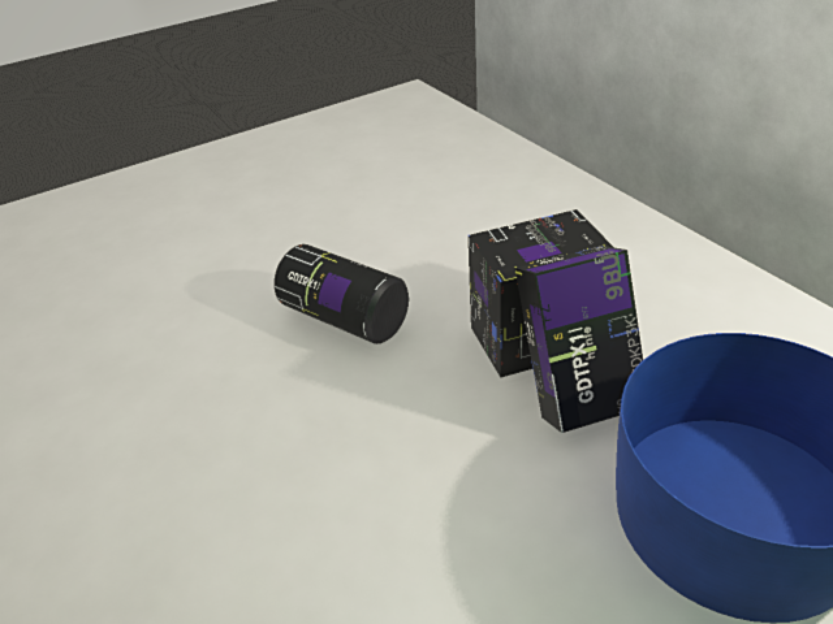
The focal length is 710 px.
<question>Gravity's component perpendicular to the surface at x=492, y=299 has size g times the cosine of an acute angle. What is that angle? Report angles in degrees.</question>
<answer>90</answer>
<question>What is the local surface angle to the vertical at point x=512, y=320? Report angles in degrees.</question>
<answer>0</answer>
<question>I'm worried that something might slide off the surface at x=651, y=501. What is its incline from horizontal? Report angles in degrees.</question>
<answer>88</answer>
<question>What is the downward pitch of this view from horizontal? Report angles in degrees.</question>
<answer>39</answer>
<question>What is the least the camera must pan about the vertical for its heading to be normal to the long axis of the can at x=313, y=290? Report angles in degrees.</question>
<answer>35</answer>
